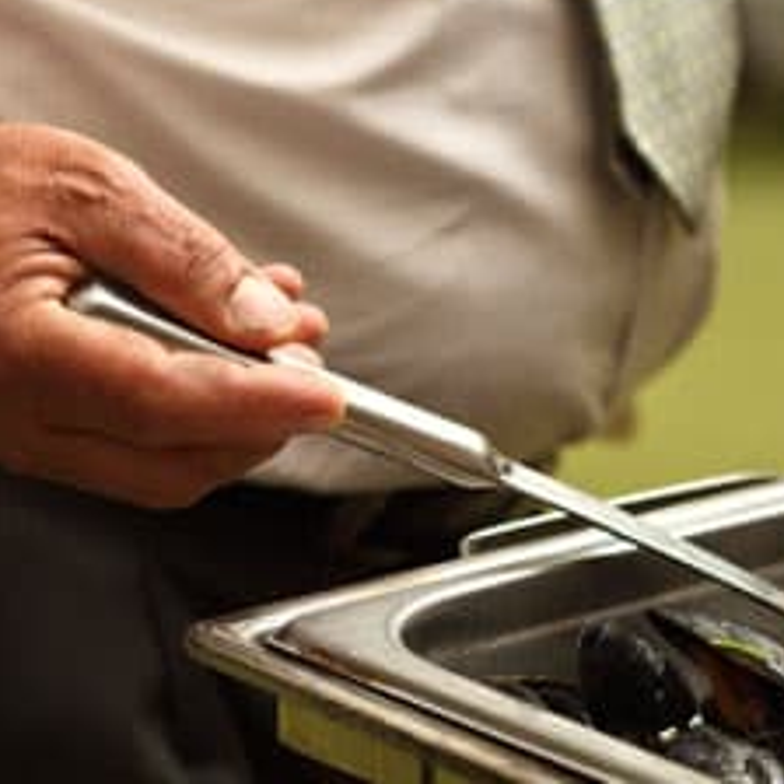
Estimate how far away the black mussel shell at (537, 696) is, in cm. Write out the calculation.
Endpoints: (493, 681), (592, 720)
Real span ≈ 3.0 cm
Span in pixels = √((592 - 493)² + (720 - 681)²) = 106 px
Focal length ≈ 5750 px
Depth = focal length × real span / span in pixels = 5750 × 3.0 / 106 = 162.7 cm
